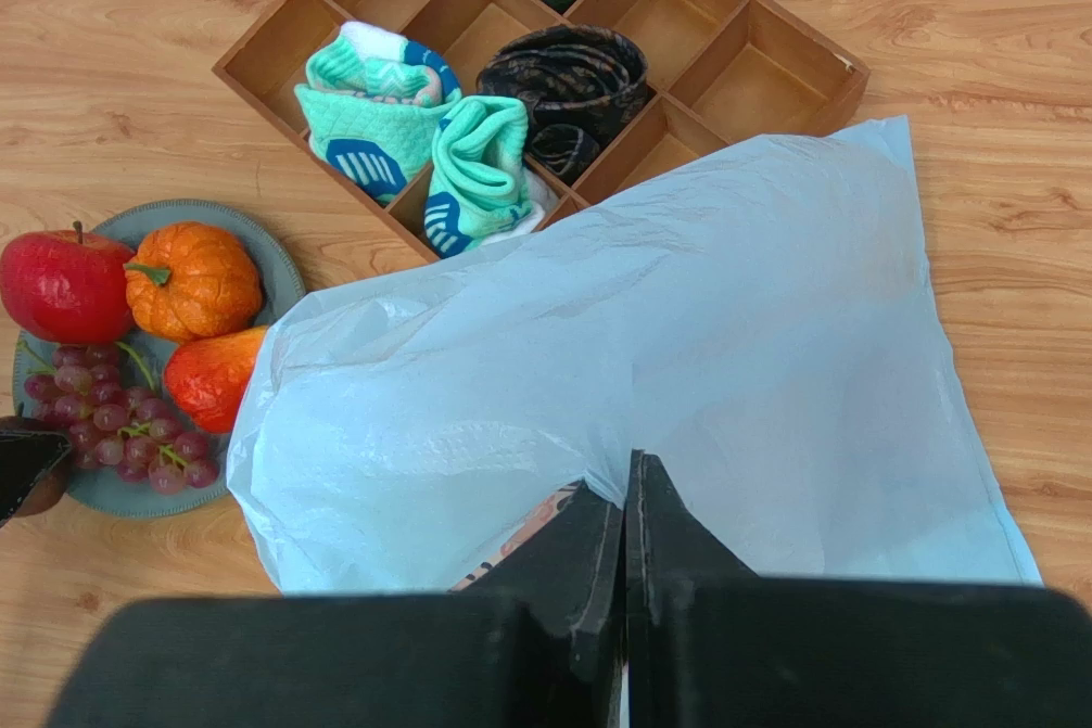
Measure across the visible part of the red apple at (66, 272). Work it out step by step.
Actual size ~ 7.2 cm
Edges: (66, 230), (66, 343)
Size in pixels = 343 - 230 = 113 px
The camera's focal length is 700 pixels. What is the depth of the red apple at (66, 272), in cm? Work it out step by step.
Distance from the camera = focal length * actual size / size in pixels = 700 * 7.2 / 113 = 44.6 cm
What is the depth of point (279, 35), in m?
0.485
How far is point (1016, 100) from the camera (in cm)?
44.7
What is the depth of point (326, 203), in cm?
49.8
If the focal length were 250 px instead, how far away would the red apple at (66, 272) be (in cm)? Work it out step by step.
Distance from the camera = focal length * actual size / size in pixels = 250 * 7.2 / 113 = 15.9 cm
